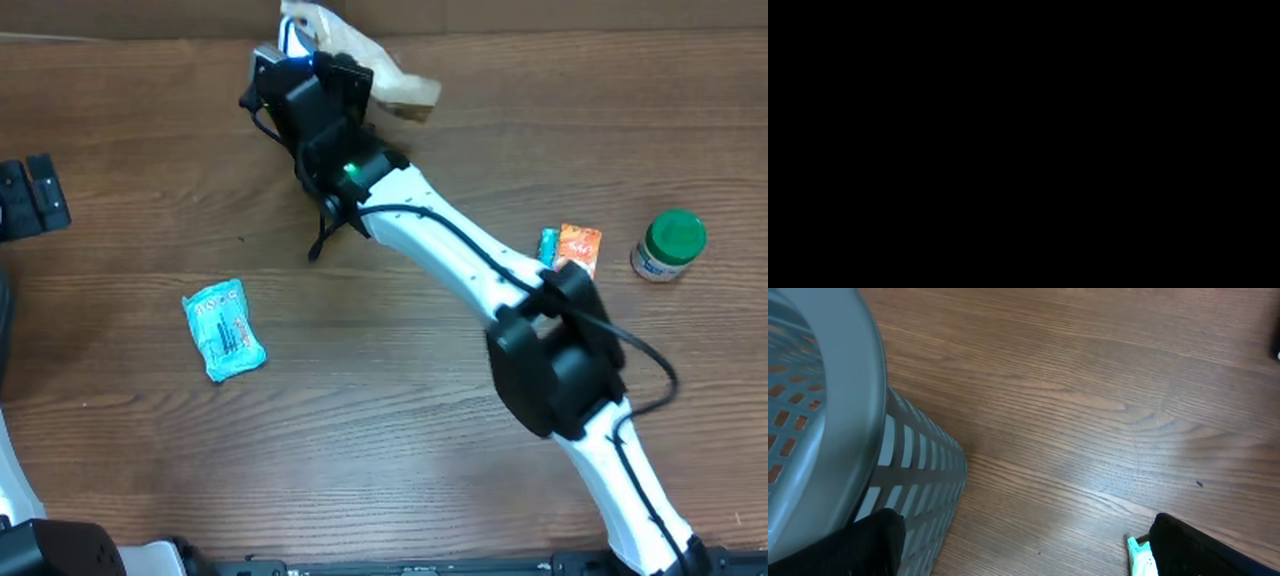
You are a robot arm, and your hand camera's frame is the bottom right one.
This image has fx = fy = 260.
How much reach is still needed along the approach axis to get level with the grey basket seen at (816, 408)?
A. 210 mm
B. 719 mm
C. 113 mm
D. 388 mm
A.
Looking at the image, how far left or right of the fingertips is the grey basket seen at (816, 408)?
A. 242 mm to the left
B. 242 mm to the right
A.
